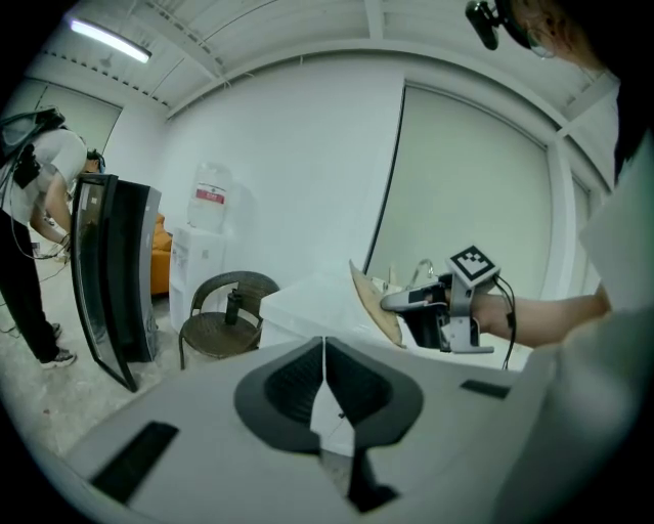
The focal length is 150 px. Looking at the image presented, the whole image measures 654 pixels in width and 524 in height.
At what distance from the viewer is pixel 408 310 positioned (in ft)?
0.761

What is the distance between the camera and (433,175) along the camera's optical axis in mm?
827

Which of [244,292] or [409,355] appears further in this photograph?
[244,292]

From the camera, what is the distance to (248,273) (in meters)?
0.980

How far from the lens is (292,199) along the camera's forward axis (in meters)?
0.917

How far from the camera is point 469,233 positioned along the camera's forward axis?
78.0cm

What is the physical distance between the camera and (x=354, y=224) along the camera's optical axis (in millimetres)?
823

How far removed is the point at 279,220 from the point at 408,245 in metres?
0.825

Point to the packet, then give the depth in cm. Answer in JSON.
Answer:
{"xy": [368, 302], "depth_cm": 27.3}

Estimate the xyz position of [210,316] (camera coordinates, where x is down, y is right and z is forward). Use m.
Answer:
(0.340, -0.721, 0.792)

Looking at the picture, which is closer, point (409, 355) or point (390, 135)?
point (409, 355)

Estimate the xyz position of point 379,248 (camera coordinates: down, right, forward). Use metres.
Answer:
(-0.087, 0.328, 0.940)

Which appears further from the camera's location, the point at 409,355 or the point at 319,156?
the point at 319,156

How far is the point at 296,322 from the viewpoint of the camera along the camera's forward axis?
36.7 centimetres

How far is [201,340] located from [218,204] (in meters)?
0.866

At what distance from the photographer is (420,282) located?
70.3 centimetres

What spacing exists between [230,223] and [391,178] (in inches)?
47.31

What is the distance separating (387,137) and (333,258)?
81.1 centimetres
